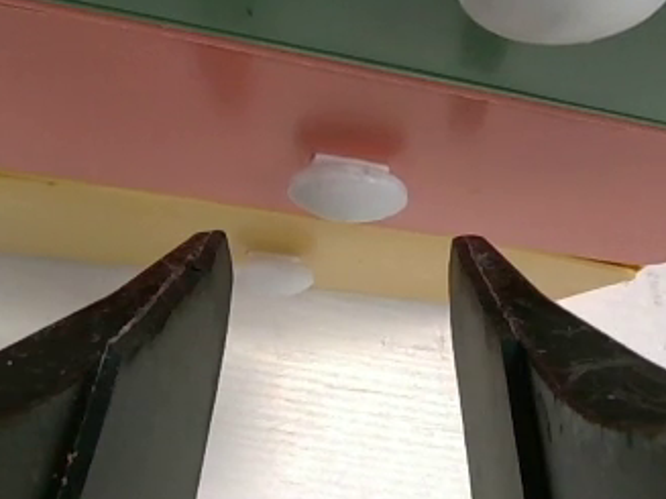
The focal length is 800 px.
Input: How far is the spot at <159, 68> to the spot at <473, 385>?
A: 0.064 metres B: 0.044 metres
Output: A
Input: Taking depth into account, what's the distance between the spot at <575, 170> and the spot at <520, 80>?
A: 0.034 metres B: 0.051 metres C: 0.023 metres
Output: A
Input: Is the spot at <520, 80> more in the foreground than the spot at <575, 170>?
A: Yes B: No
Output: A
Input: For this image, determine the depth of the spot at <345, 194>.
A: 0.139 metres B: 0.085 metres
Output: A
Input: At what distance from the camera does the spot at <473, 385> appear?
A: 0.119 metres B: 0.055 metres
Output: A
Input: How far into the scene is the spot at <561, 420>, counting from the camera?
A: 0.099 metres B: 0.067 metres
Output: B
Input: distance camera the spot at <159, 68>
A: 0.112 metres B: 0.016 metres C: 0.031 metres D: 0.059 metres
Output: A
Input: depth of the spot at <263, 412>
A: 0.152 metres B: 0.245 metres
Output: B
